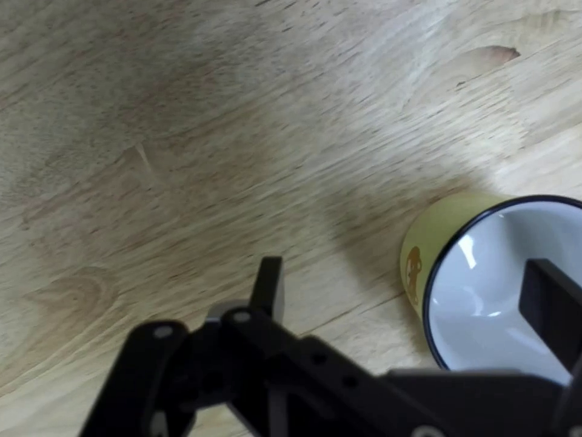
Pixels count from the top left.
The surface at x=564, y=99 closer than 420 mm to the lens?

yes

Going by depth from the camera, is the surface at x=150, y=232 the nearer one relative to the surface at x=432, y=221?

no

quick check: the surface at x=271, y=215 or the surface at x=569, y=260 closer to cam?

the surface at x=569, y=260

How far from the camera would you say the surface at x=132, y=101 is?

266 mm

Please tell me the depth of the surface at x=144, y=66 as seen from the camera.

263 mm

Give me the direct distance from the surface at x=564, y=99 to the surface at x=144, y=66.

246 mm

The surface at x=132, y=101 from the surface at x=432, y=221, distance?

184 mm

